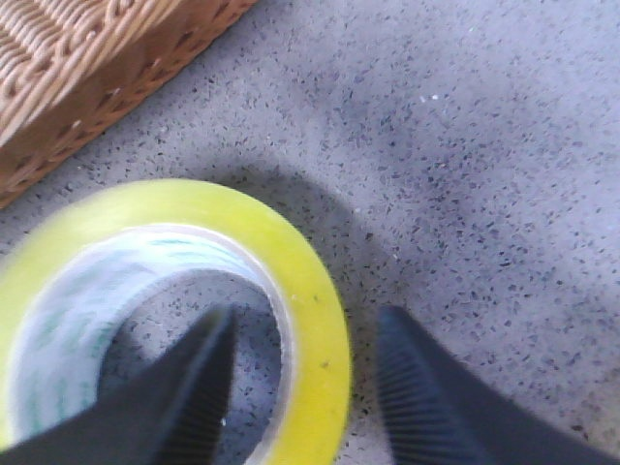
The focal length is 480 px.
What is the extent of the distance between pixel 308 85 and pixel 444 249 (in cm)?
9.9

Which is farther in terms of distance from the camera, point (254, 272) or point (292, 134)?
point (292, 134)

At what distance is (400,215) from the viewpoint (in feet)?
0.656

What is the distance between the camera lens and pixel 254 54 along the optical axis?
235mm

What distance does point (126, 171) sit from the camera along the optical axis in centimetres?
21.5

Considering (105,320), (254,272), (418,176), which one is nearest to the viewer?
(254,272)

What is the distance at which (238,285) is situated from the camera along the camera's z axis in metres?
0.193

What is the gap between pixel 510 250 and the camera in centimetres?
19.2

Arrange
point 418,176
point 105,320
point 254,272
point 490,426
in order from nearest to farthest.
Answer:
point 490,426 → point 254,272 → point 105,320 → point 418,176

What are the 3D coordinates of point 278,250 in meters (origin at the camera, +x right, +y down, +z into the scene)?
(-0.009, 0.009, 0.150)

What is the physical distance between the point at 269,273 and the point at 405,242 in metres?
0.072

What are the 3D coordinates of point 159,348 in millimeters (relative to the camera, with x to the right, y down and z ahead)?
(-57, 49, 186)

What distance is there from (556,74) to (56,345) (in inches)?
9.12

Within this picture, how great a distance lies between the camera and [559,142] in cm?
20.8

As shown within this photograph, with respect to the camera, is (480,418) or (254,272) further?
(254,272)

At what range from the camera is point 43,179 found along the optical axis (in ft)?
0.705

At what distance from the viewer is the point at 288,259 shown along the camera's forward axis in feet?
0.487

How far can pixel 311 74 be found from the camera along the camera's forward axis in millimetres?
229

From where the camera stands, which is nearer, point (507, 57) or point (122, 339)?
point (122, 339)

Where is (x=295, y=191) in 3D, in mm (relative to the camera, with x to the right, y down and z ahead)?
(-5, -13, 207)

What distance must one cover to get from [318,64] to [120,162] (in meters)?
0.103

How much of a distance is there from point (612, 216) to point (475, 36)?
0.339ft

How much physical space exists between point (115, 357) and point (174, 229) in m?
0.068
